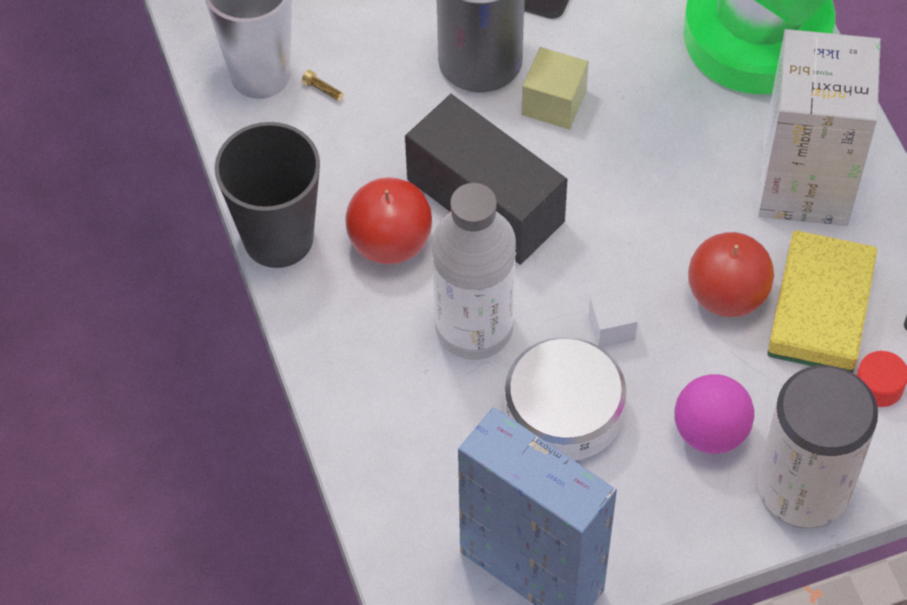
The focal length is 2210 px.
From the camera's point of view, is the cube located at <555, 88> or the spot at pixel <182, 269> farther away?
=> The spot at pixel <182, 269>.
distance from camera to the cylinder located at <884, 376>?
=> 1.56 metres.
Which is further into the scene, the bottle located at <473, 275> or the spot at pixel <255, 409>?
=> The spot at pixel <255, 409>.
Camera distance of the can located at <567, 395>?
=> 1.54 metres.
What's the 3D distance the spot at pixel <650, 110> to the cube located at <555, 88>?
=> 0.08 metres.
